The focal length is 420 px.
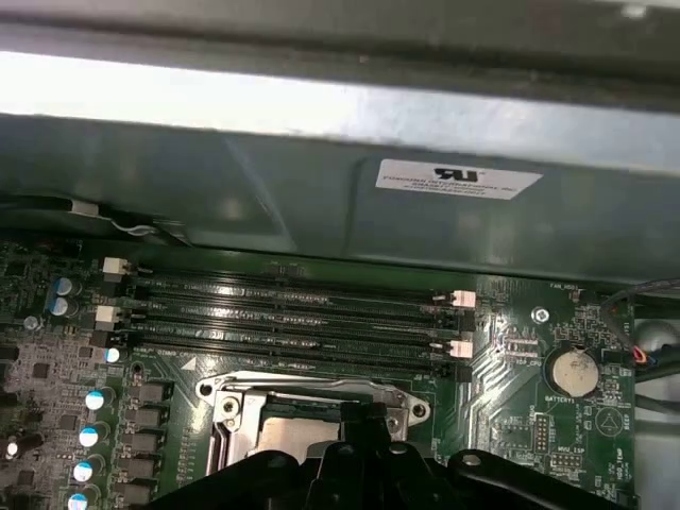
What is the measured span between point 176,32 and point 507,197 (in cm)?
7.2

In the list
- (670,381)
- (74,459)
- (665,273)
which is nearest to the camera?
(665,273)

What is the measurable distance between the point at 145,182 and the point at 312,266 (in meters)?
0.089

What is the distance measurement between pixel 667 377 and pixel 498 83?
0.226 m

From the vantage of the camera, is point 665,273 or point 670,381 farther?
point 670,381

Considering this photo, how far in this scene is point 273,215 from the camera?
0.428 feet

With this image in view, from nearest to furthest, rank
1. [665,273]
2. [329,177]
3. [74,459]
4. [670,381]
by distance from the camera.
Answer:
[329,177] < [665,273] < [74,459] < [670,381]

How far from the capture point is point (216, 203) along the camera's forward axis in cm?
13.2

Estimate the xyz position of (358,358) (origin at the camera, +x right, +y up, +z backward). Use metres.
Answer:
(0.009, -0.043, -0.186)

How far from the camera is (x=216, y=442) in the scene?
178 millimetres

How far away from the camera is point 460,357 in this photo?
0.174 metres

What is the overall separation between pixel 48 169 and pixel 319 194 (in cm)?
7.6

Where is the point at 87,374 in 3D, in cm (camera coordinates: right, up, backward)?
(-11.1, -5.1, -18.6)

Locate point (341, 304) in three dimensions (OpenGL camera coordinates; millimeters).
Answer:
(2, -20, -189)

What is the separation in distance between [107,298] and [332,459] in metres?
0.123

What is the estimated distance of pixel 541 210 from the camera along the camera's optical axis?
0.324ft

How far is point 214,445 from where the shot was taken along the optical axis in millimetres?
177

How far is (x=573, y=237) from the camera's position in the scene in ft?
0.391

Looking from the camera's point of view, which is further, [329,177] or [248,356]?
[248,356]

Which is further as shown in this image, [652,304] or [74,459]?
[652,304]

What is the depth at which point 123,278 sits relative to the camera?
17.8 cm

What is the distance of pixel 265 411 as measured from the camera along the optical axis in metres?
0.179

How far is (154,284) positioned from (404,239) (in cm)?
11.4
